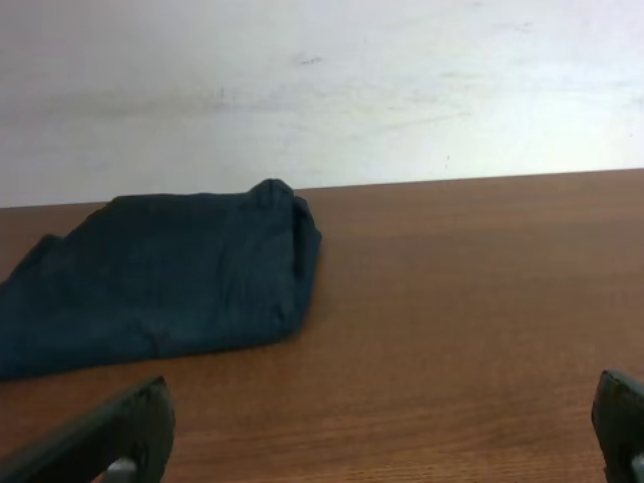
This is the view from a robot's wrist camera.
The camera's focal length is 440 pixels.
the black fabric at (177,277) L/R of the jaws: left
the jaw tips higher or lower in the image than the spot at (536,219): lower
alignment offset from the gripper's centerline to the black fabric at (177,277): left by 7.1 inches, then down by 4.7 inches
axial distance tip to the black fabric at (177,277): 9.9 inches
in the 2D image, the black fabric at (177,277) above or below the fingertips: above
